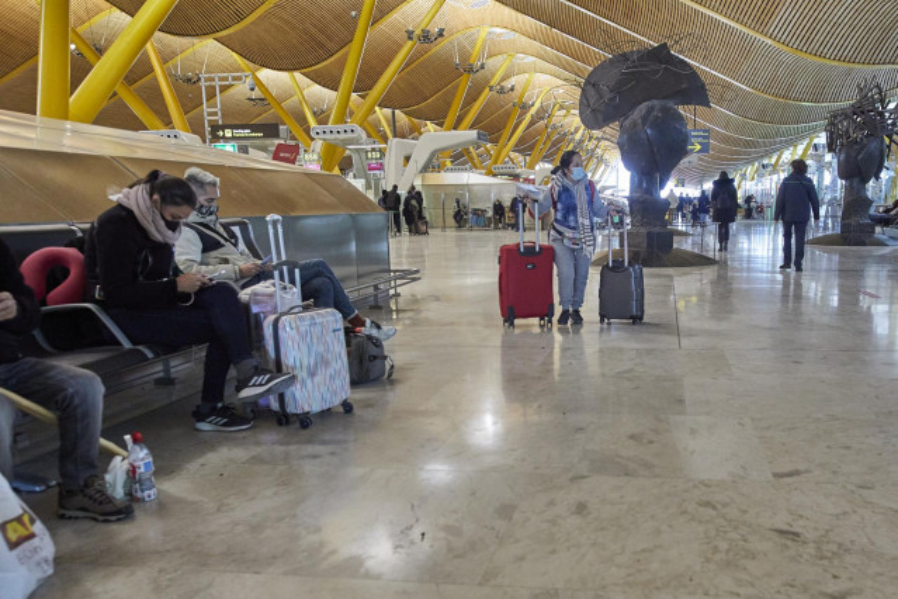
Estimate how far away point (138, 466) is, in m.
3.050
